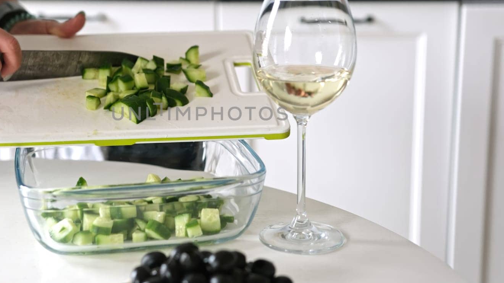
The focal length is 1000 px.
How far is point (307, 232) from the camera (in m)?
0.82
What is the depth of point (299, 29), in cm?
79.2
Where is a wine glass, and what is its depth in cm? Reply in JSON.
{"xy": [303, 88], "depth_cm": 79.5}
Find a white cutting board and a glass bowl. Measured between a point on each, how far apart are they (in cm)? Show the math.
White cutting board: pixel (99, 127), depth ≈ 89.9 cm
Glass bowl: pixel (137, 199), depth ≈ 78.1 cm
Gap in the image plane ≈ 6.8 cm
Depth gap = 89.9 − 78.1 = 11.8 cm
Straight-line distance = √(gap in the image plane² + depth gap²) = √(6.8² + 11.8²) = 13.6 cm
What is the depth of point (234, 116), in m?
0.92
